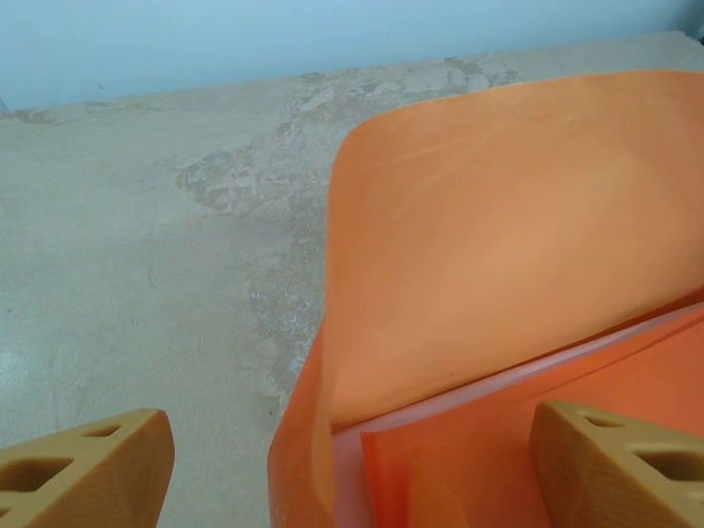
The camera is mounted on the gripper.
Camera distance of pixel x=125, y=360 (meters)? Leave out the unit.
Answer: 0.261
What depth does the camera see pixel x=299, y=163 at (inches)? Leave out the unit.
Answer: 15.1
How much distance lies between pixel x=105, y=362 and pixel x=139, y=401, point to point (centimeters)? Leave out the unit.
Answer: 3.6
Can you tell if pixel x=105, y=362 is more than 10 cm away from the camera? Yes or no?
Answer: yes
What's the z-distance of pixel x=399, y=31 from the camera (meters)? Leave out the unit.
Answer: 0.535
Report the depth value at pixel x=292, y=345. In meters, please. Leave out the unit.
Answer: 0.273
